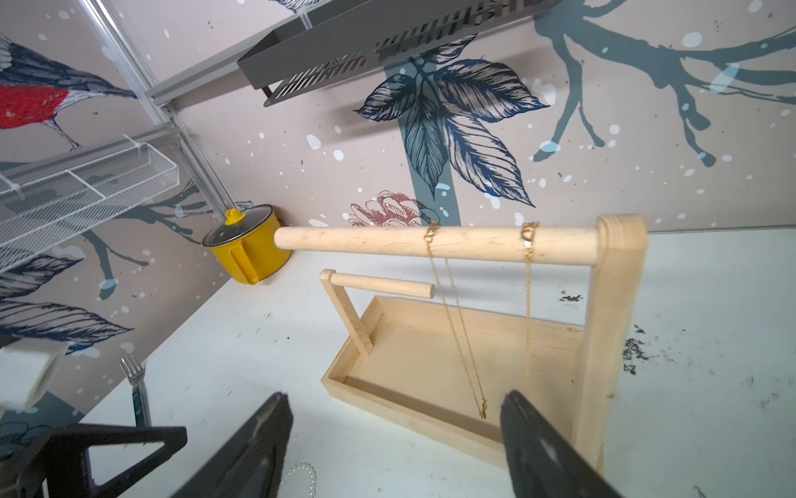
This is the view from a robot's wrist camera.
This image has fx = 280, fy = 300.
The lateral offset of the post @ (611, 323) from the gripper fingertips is 107 mm right.
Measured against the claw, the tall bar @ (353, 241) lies left.
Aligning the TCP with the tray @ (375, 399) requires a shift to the left.
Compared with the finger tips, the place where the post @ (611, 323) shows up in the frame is higher.
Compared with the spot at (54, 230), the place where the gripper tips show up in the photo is lower.
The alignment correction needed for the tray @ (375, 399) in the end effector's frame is 26 mm left and 207 mm down.
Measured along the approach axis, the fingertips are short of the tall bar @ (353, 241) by 115 mm.
